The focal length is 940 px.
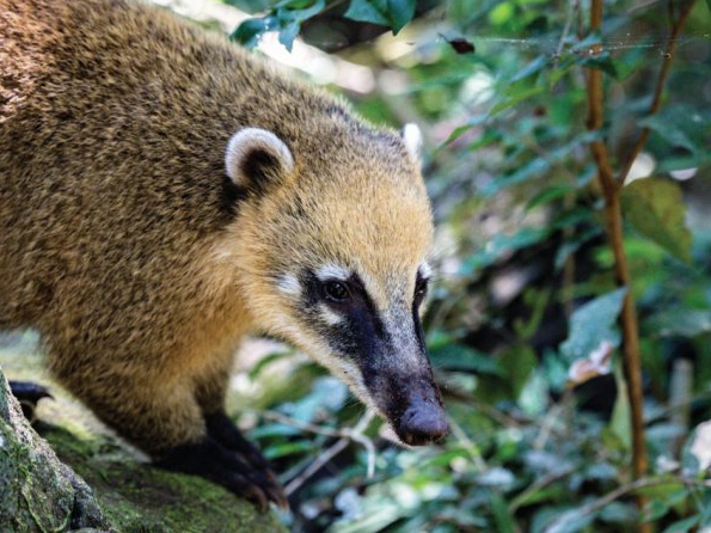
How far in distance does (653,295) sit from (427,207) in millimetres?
3405

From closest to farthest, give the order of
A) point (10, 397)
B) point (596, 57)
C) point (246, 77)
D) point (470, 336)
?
point (10, 397) < point (596, 57) < point (246, 77) < point (470, 336)

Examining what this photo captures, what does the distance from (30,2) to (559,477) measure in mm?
3799

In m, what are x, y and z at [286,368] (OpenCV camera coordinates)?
(-0.49, 0.72, 6.58)

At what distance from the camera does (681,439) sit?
641cm

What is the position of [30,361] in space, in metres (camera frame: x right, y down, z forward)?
(-1.69, 0.49, 4.84)

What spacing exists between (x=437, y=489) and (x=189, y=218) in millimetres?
2215

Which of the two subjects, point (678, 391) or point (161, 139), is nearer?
point (161, 139)

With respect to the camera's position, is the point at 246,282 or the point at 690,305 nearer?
the point at 246,282

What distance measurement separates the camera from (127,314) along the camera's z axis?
13.8 ft

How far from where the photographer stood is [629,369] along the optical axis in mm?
4611

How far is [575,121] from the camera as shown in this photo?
22.2 ft

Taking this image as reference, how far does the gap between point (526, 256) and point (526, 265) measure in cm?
13

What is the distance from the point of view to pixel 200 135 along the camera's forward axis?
4.40 m

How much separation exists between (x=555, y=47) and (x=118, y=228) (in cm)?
206

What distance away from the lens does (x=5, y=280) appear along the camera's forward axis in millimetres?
4274

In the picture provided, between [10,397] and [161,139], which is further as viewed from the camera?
[161,139]

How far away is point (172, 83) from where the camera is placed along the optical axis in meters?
4.46

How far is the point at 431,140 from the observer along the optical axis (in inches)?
343

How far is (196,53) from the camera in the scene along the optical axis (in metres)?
4.65

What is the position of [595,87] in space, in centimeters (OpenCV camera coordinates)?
(110, -81, 435)

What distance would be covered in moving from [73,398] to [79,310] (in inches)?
18.5

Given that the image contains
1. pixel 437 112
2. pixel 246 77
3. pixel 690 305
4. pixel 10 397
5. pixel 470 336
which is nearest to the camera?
pixel 10 397
